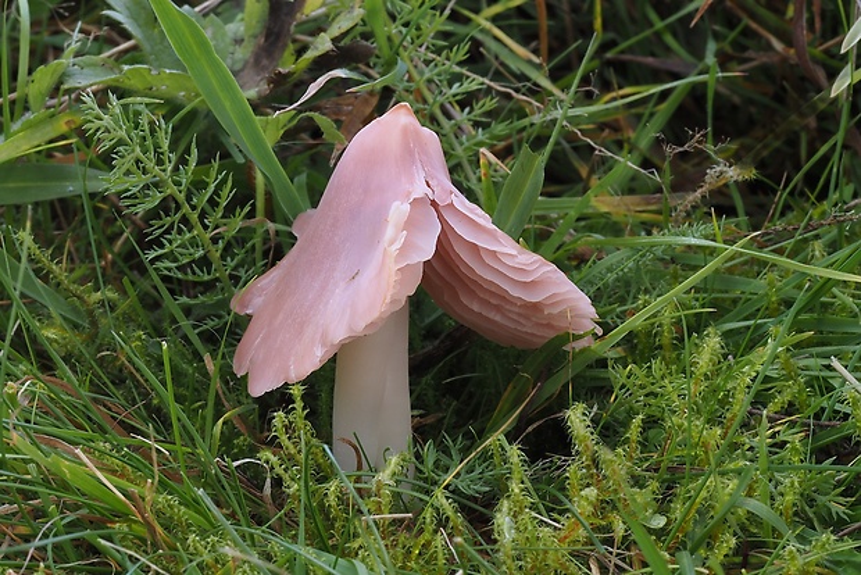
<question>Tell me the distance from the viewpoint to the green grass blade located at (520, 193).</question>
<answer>Roughly 25.5 centimeters.</answer>
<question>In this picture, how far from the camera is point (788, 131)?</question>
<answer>Its depth is about 31.2 centimeters.</answer>
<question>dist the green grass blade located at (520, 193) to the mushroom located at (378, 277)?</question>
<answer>Roughly 4.7 centimeters.</answer>
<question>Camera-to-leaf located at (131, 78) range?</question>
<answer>Depth: 25.5 centimeters.</answer>
